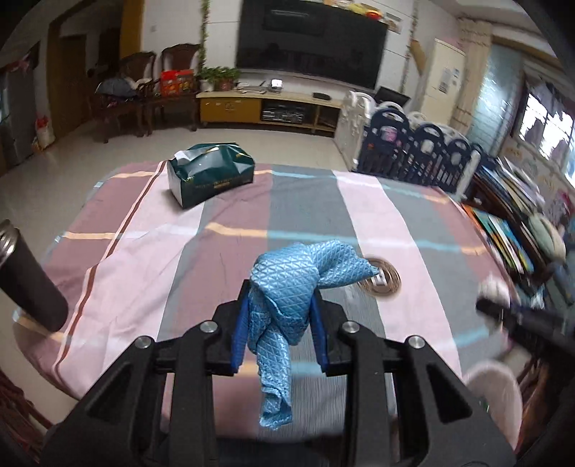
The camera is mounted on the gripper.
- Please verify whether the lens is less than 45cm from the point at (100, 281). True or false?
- True.
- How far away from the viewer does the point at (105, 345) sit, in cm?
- Approximately 16.4cm.
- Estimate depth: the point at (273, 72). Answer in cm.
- Approximately 199.4cm.
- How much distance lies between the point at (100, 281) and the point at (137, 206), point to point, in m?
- Approximately 0.179m.
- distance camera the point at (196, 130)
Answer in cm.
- Approximately 203.8cm.
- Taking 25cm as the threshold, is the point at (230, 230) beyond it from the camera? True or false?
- True.
